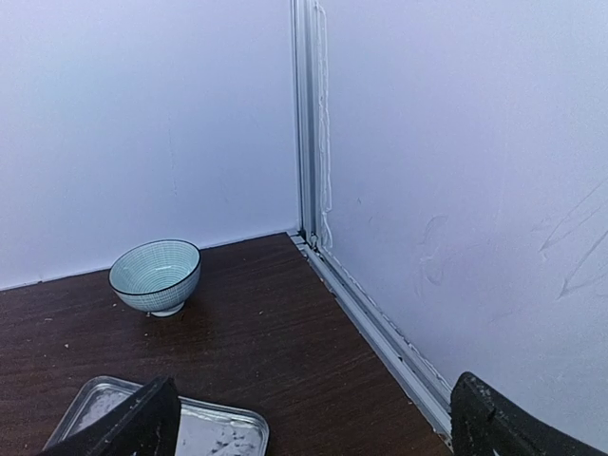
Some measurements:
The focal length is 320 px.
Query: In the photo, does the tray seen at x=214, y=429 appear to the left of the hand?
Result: Yep.
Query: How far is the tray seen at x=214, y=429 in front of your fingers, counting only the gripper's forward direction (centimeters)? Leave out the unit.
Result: 7.1
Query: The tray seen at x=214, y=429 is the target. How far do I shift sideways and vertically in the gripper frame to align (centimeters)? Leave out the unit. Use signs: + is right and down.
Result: [-7.9, 15.2]
